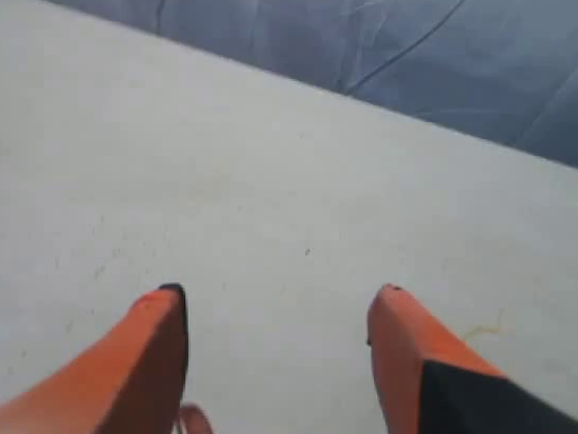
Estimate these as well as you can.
What's the depth to the surface at 131,278 (millimeters)? Answer in a sentence.
Measured from the camera, the surface at 131,278 is 349 millimeters away.

If you measured from the camera, would the surface at 12,155 or the surface at 116,402 be closer? Answer in a sentence.
Checking the surface at 12,155 against the surface at 116,402, the one with less depth is the surface at 116,402.

Depth reading at the surface at 142,64 (millimeters)? Answer in a sentence.
The camera is separated from the surface at 142,64 by 503 millimeters.

camera to the surface at 359,376 longer than camera to the surface at 298,110? Answer yes or no.
No.

